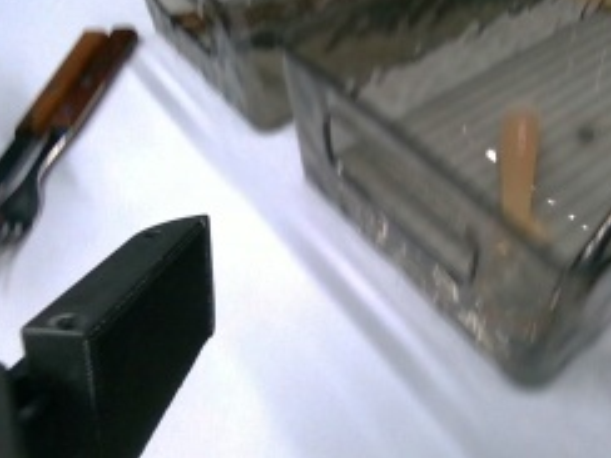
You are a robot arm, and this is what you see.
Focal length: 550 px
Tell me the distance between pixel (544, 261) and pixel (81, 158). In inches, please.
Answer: 9.9 inches
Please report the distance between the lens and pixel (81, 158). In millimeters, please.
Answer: 305 millimeters
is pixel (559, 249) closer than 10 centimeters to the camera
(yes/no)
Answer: no
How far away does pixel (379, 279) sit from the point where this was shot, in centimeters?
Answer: 22.7 centimeters
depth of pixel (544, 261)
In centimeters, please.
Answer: 13.7 centimeters
